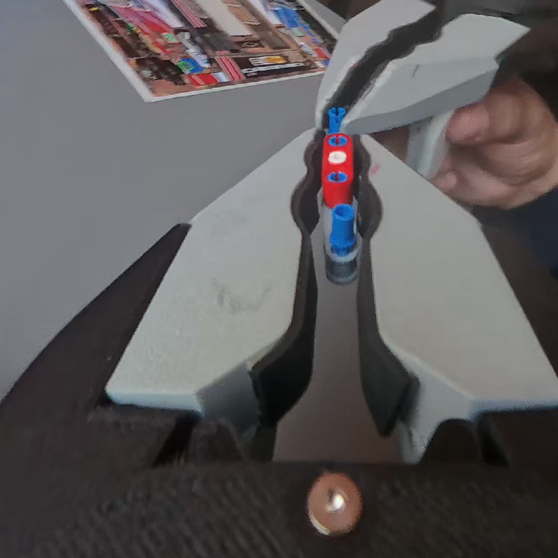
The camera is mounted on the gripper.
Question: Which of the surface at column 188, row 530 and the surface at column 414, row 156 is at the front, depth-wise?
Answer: The surface at column 188, row 530.

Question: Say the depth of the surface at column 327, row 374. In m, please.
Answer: 0.193 m.

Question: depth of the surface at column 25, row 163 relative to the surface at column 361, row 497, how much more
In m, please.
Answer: 0.134 m.

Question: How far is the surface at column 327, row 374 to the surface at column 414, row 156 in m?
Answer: 0.092 m.

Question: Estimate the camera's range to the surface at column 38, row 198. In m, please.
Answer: 0.185 m.

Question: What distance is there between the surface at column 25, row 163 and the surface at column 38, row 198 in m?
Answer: 0.018 m.

